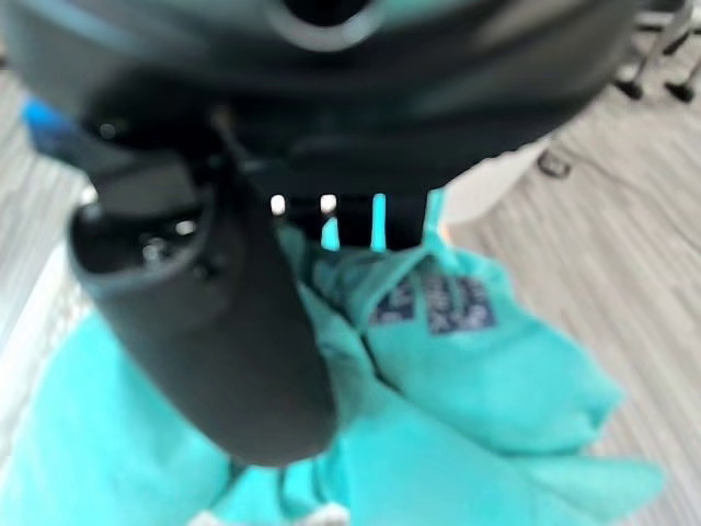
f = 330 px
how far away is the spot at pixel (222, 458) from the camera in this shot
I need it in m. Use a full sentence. Measured from the camera, the spot at pixel (222, 458) is 0.095 m away.
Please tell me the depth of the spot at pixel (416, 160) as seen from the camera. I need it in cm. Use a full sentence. The spot at pixel (416, 160) lies at roughly 6.2 cm from the camera.
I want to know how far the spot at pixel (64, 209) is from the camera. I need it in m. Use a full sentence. The camera sees the spot at pixel (64, 209) at a depth of 0.958 m.
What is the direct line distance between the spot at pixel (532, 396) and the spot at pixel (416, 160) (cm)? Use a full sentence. From the spot at pixel (532, 396) to the spot at pixel (416, 160) it is 6.7 cm.
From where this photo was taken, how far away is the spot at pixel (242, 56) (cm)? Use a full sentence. The distance between the lens and the spot at pixel (242, 56) is 4.5 cm.
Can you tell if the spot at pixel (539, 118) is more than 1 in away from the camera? yes
